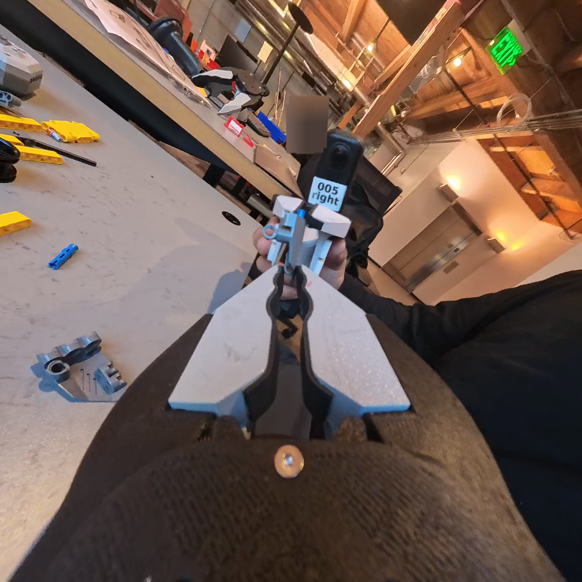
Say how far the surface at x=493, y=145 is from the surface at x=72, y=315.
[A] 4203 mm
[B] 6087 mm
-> [B] 6087 mm
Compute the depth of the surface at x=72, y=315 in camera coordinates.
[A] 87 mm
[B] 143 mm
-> [B] 143 mm
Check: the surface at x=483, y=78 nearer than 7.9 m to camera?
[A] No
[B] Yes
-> [B] Yes
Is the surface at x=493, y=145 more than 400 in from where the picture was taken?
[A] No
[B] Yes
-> [A] No
